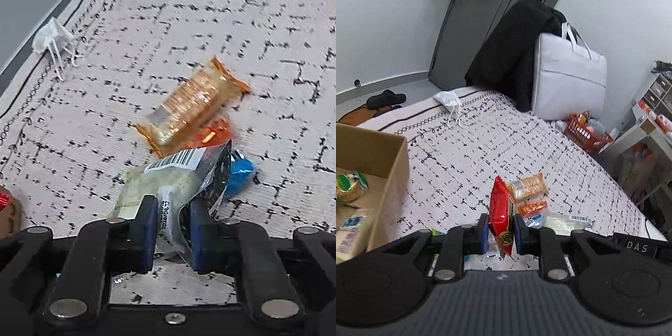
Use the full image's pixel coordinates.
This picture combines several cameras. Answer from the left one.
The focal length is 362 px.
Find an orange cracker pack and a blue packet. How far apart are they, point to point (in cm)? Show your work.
Orange cracker pack: pixel (194, 103), depth ≈ 30.9 cm
Blue packet: pixel (240, 176), depth ≈ 25.5 cm
Difference across the image ≈ 6.2 cm
Depth difference = 30.9 - 25.5 = 5.4 cm
Total distance = sqrt(difference across the image^2 + depth difference^2) = sqrt(6.2^2 + 5.4^2) = 8.2 cm
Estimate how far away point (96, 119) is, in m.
0.387
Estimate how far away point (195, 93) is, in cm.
31.4
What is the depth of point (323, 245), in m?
0.080
